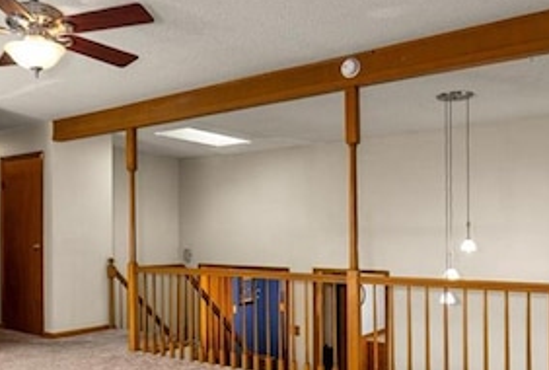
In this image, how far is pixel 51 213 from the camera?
6531mm

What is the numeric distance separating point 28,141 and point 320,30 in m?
4.19

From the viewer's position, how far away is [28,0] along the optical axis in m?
3.20

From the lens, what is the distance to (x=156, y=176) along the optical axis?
9622 millimetres

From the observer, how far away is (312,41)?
4353 mm

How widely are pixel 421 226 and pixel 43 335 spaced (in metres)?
4.84

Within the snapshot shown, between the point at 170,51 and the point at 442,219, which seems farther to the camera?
the point at 442,219

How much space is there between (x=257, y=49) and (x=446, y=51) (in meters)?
1.25

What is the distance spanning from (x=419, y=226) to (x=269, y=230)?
225 cm

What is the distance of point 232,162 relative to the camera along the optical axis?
31.5 feet

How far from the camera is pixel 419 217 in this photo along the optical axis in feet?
26.3

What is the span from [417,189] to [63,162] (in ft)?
14.4

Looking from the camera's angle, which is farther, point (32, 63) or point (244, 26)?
point (244, 26)

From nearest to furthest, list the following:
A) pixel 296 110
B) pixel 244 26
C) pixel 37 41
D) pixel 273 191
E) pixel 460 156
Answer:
pixel 37 41
pixel 244 26
pixel 296 110
pixel 460 156
pixel 273 191

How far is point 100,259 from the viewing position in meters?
7.13

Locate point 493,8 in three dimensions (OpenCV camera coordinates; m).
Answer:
(1.24, -1.00, 3.90)

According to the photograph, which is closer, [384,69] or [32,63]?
[32,63]

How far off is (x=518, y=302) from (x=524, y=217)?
1.00 metres

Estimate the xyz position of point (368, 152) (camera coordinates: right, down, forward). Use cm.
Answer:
(120, -39, 838)

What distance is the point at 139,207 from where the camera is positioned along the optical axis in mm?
9157

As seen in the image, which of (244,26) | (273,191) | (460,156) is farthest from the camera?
(273,191)

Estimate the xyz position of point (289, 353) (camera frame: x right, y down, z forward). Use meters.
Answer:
(0.12, 1.48, 5.24)
